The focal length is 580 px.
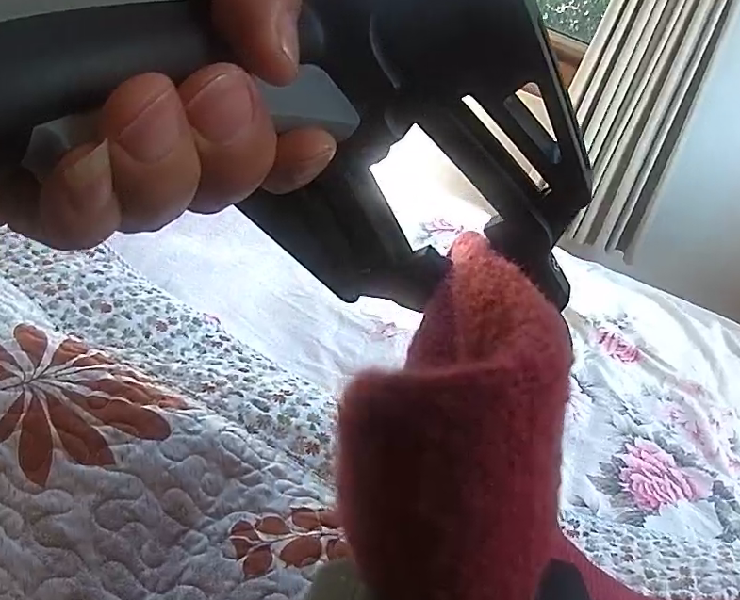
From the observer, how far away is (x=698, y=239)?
163.9 cm

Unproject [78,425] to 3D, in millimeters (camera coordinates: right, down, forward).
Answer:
(-199, 77, 348)

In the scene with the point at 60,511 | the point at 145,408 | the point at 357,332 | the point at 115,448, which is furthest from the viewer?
the point at 357,332

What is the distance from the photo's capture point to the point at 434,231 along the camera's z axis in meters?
1.150

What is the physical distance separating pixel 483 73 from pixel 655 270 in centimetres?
184.3

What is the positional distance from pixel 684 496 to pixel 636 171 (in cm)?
115.5

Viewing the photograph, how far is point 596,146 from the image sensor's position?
1568mm

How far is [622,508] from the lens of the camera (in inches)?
25.53

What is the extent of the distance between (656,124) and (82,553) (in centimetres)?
166.1

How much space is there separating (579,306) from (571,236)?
2.454 ft

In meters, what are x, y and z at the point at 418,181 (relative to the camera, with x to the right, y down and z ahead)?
(0.108, -0.281, 1.342)

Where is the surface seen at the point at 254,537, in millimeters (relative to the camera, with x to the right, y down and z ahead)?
(-75, 144, 332)

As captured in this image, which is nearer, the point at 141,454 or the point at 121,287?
the point at 141,454

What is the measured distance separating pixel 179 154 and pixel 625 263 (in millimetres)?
1824

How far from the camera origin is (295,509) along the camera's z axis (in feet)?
1.182

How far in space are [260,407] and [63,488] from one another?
187mm

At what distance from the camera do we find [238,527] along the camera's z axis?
1.108 ft

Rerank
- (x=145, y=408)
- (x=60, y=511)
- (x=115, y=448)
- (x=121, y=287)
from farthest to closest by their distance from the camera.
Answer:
(x=121, y=287) → (x=145, y=408) → (x=115, y=448) → (x=60, y=511)

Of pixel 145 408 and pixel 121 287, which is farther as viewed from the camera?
pixel 121 287

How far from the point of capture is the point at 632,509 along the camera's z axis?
0.646 m

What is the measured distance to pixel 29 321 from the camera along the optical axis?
0.417 metres

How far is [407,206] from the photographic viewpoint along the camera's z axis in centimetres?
122.1

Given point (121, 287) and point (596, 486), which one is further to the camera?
point (596, 486)
